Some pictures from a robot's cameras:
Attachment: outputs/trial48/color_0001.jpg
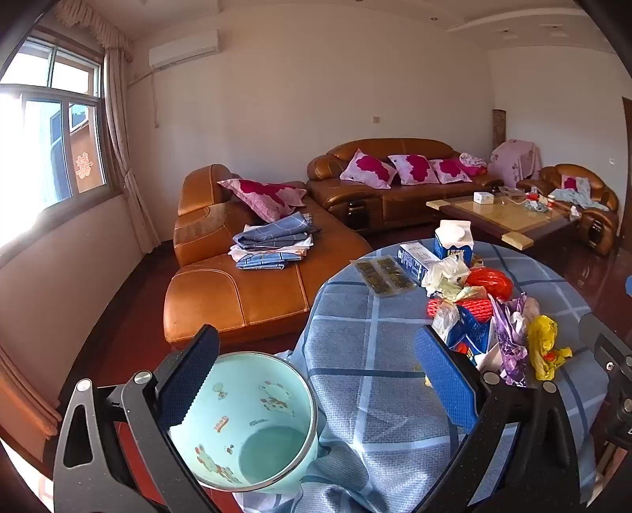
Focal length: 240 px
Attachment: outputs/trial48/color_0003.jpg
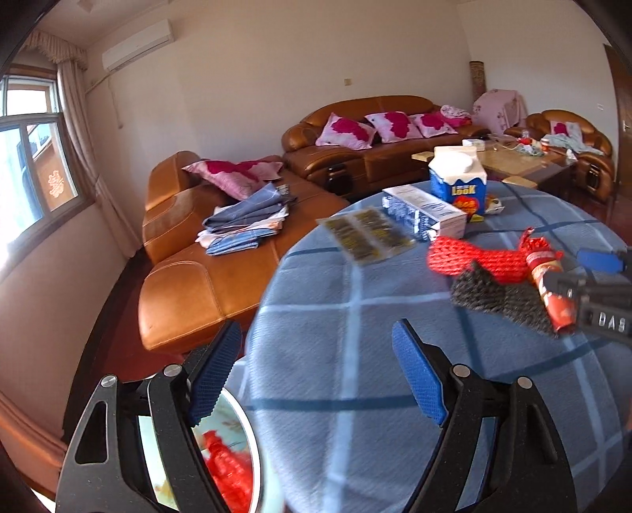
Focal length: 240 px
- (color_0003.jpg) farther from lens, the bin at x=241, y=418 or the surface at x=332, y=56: The surface at x=332, y=56
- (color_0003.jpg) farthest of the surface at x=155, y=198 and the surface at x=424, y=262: The surface at x=155, y=198
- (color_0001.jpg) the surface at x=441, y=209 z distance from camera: 4.6 feet
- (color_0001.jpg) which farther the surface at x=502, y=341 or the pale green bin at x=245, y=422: The pale green bin at x=245, y=422
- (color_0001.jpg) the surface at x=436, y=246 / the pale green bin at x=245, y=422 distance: 1.7 feet
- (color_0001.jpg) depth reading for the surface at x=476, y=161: 7.6 feet
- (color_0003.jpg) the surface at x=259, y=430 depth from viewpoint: 0.5 feet
